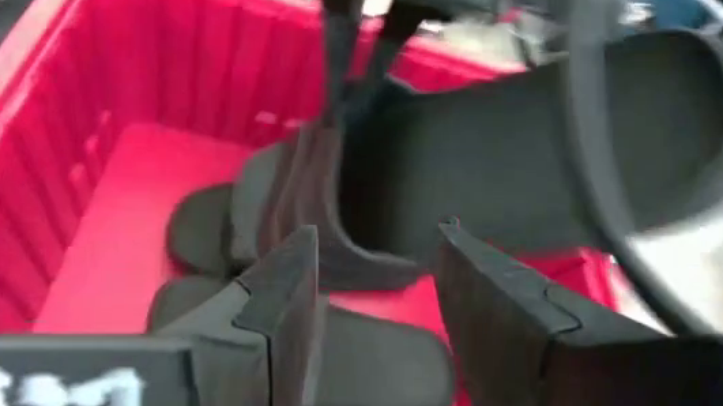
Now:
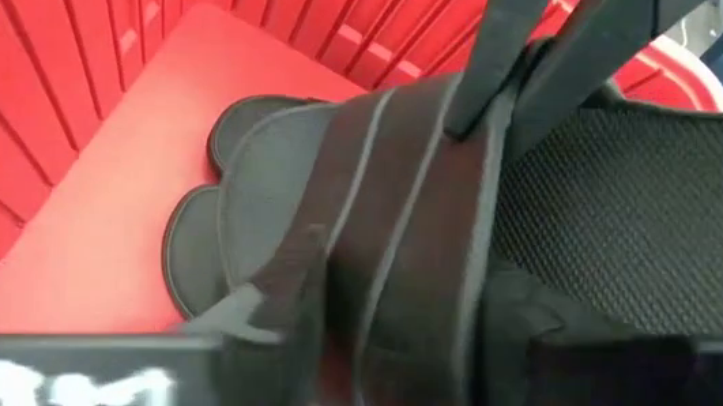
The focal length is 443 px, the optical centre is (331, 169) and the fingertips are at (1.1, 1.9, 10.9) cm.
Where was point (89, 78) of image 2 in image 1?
[51, 213]
